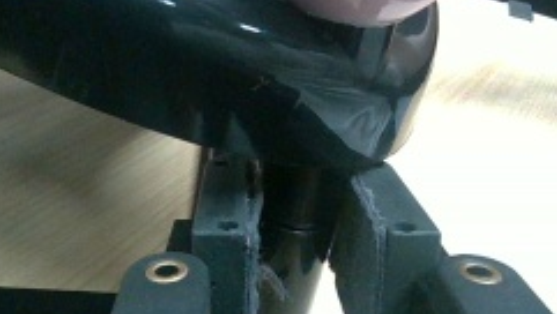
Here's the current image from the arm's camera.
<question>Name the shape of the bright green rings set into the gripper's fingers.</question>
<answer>The rings are round, but they're brass-coloured or gold, not bright green.</answer>
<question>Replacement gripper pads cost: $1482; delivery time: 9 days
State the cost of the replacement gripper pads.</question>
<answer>The replacement gripper pads cost $1482.</answer>
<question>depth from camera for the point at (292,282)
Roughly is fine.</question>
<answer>10 centimeters</answer>
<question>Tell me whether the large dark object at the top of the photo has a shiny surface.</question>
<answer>Yes, it's shiny.</answer>
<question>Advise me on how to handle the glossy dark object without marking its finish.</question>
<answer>Grip it gently with soft, clean pads.</answer>
